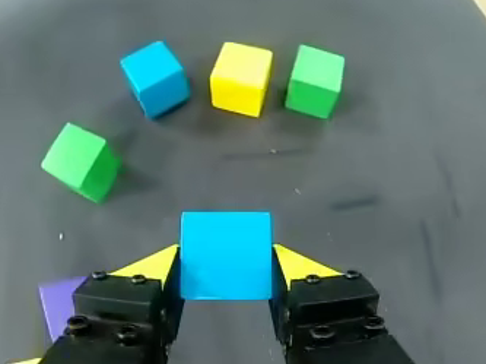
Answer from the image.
### How much is the width of the yellow cube near (243,67), in cm? Tell me briefly.
About 3.2 cm, judging by the image.

### Find the distance between the green cube near (79,158) and the camera. I need it in cm. Tell me briefly.
Estimated at 14.5 cm.

### At what distance from the camera does the yellow cube near (243,67) appear, in cm? Tell me briefly.
Around 17.4 cm.

### what's the real distance the green cube near (79,158) to the blue cube near (225,246)
I need it in cm. Tell me briefly.
Approximately 9.5 cm.

